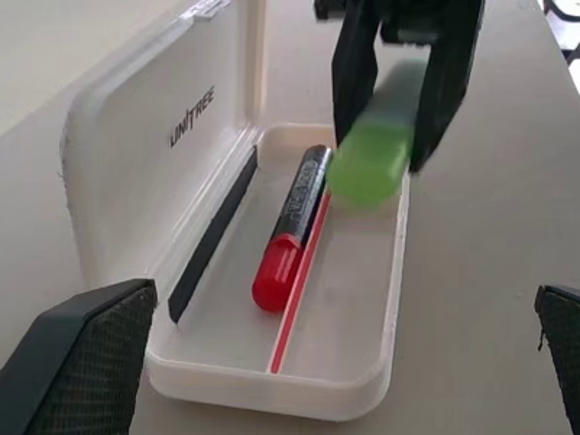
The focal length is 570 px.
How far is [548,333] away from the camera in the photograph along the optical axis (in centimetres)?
9.7

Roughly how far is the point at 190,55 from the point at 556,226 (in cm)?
18.3

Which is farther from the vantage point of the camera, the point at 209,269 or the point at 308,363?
the point at 209,269

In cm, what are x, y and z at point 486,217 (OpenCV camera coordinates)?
(9.5, 0.0, 27.5)

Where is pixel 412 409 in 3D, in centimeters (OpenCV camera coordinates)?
(4.0, 6.2, 17.8)

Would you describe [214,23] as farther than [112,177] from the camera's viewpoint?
Yes

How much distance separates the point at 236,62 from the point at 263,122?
10.5cm

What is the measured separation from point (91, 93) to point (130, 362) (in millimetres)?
94

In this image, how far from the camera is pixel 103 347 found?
0.078 meters

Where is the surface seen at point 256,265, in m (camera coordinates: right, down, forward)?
(-0.015, 0.022, 0.257)

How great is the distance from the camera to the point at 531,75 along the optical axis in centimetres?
43.3

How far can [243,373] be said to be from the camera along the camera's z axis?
17.6 centimetres

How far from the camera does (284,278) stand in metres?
0.228

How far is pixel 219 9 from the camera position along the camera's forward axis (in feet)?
0.722

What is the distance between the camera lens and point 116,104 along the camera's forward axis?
6.70 inches

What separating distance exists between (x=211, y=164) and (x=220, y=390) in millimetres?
136

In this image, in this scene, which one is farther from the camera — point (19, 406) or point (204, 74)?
point (204, 74)

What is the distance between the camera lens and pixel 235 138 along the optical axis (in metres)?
0.324

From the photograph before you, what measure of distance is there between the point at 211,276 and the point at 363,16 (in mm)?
130

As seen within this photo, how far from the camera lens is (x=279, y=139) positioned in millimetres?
356

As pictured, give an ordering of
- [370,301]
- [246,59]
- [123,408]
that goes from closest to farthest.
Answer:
[123,408] → [370,301] → [246,59]

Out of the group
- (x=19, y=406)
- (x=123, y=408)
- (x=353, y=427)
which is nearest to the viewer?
(x=19, y=406)

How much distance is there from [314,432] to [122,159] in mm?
105
